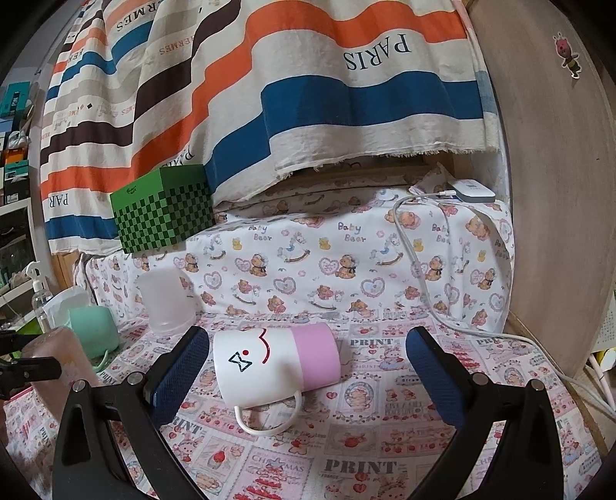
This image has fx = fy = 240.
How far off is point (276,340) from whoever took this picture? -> 7.7 in
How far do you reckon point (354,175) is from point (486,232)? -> 10.0 in
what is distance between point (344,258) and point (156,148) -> 17.8 in
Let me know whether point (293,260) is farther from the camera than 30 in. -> No
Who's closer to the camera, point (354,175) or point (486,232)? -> Point (486,232)
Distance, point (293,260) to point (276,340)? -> 6.5 in
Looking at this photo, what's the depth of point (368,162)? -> 16.5 in
